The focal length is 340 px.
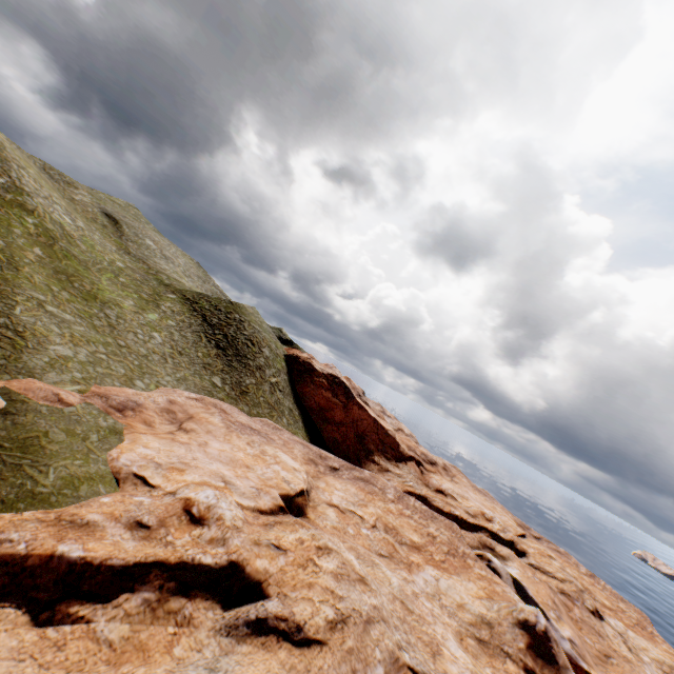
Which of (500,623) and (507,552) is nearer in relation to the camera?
(500,623)

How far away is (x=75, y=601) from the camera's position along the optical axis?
12133 mm

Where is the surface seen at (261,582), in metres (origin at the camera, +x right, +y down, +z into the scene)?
(-3.34, 10.89, 14.93)

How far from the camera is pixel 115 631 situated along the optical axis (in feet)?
38.8

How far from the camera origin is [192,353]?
3719 centimetres

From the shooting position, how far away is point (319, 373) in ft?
169

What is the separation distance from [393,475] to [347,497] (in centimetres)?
1908

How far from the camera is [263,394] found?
40.8 m

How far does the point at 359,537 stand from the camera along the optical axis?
26078 mm

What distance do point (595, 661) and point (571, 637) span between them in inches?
183

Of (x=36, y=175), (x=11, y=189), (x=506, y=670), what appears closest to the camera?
(x=506, y=670)

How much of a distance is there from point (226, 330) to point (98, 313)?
1560 cm

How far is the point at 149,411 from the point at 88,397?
3927 mm

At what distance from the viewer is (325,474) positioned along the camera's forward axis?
32.7 meters

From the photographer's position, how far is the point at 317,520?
2442 cm

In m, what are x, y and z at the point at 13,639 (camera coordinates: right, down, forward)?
(-10.34, 9.67, 10.76)

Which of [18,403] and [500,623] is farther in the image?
[500,623]

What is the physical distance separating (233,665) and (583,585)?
213 ft

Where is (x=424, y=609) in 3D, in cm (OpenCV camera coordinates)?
(559, 1730, 2142)

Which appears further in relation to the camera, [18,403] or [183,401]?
[183,401]

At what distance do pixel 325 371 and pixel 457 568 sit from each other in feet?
98.4

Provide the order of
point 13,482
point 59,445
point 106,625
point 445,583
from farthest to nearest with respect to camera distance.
point 445,583, point 59,445, point 13,482, point 106,625

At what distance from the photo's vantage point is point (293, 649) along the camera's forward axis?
12719 mm
